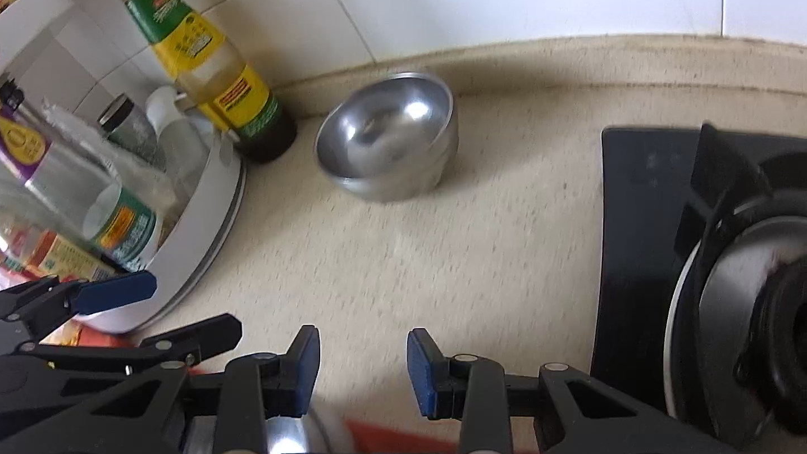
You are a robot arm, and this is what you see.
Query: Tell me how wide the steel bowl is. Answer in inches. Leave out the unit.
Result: 4.1
